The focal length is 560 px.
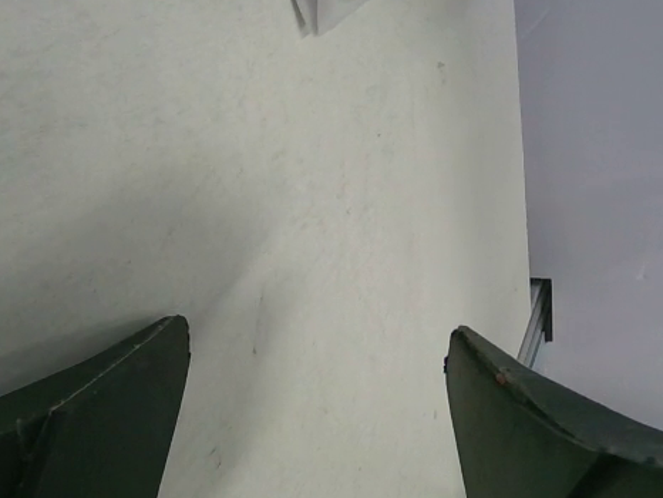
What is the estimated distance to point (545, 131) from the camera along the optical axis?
0.552 metres

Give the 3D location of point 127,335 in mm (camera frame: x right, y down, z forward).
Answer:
(-51, 22, 139)

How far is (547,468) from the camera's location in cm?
7.5

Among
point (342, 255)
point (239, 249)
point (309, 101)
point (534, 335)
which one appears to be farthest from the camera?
point (534, 335)

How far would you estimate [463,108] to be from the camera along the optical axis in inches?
13.94

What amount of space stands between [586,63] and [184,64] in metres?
0.457

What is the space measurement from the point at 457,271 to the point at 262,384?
0.690 feet

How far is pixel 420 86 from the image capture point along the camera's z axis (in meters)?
0.294

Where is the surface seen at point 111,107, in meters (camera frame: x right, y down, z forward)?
(-0.051, -0.033, 0.132)

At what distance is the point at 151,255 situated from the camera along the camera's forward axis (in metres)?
0.145

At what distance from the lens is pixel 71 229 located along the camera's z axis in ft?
0.408

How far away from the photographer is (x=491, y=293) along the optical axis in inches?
17.56

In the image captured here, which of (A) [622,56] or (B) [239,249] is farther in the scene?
(A) [622,56]

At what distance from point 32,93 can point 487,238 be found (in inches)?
14.17

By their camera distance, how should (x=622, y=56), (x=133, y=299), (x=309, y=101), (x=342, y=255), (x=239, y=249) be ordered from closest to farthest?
1. (x=133, y=299)
2. (x=239, y=249)
3. (x=309, y=101)
4. (x=342, y=255)
5. (x=622, y=56)

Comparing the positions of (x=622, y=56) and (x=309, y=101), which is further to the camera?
(x=622, y=56)

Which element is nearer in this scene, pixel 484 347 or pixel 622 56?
pixel 484 347

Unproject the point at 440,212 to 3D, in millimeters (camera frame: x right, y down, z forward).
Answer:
(64, -21, 330)

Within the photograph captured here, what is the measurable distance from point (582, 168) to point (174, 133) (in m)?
0.502

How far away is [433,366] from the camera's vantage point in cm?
33.8

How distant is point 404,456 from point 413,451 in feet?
0.042

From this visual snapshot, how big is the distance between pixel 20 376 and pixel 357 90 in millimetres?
170

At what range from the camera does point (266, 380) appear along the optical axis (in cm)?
19.1
